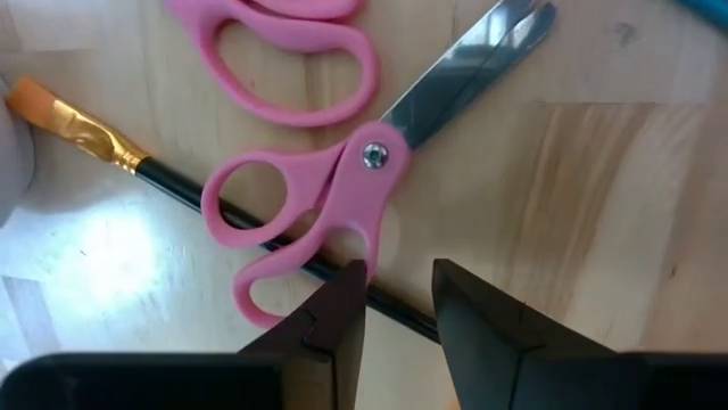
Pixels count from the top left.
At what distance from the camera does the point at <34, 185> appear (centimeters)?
The range from the camera to the point at <34, 185> is 14.7 centimetres.
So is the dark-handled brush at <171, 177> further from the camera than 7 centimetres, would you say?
Yep
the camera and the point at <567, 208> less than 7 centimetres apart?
Nope
